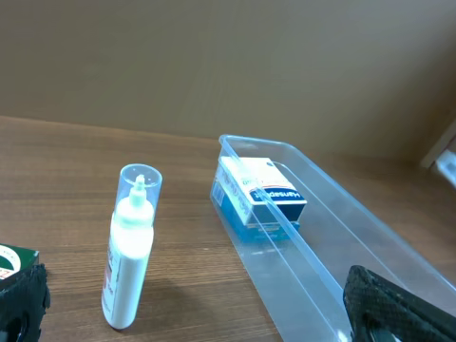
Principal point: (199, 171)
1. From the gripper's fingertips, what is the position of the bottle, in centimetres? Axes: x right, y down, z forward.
-4.5, 1.0, 11.9
